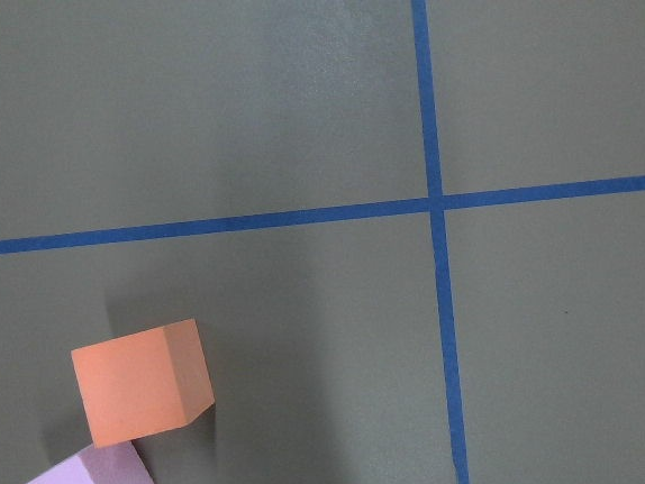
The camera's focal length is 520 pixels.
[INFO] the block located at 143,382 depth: 31.4 cm.
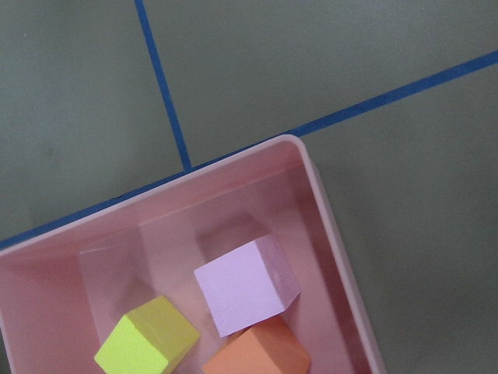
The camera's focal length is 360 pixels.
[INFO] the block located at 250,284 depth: 29.5 cm.
